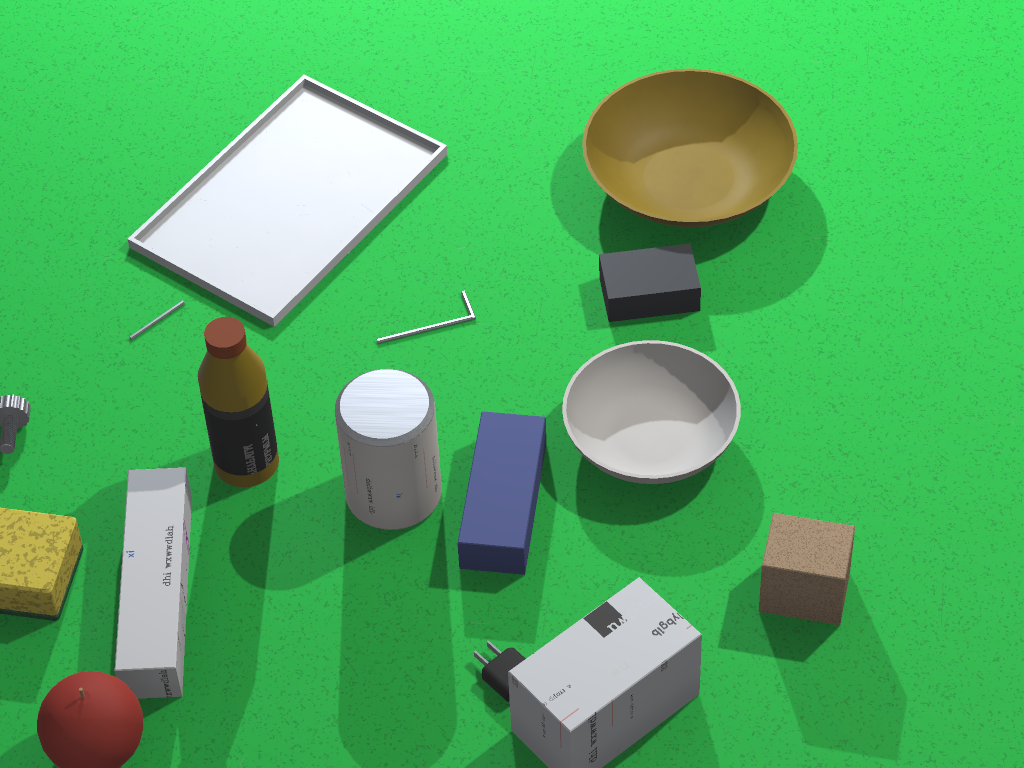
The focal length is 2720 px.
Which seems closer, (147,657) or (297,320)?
(147,657)

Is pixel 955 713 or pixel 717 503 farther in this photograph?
pixel 717 503

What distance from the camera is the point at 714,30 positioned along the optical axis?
241.1 centimetres

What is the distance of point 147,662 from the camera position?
195.3cm

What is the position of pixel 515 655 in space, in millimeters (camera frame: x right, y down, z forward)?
(3, 197, 1974)

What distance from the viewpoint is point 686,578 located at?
2033 mm

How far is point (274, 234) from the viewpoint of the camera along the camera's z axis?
2265 millimetres

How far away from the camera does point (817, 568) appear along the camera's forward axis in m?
1.963

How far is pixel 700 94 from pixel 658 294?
9.08 inches

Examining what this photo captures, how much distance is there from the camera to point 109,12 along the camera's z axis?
2450 mm

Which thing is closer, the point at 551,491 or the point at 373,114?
the point at 551,491

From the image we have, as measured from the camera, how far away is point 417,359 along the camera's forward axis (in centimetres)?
217.8

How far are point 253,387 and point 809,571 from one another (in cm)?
43.1

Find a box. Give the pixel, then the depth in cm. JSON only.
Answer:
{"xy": [806, 568], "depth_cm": 196.3}

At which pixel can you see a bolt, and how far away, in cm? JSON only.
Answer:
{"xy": [12, 420], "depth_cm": 212.5}

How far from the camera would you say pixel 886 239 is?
2.245 meters

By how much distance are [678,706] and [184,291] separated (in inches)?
22.33

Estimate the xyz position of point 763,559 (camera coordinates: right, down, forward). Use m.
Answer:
(0.182, 0.127, 1.970)

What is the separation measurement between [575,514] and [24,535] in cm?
41.4
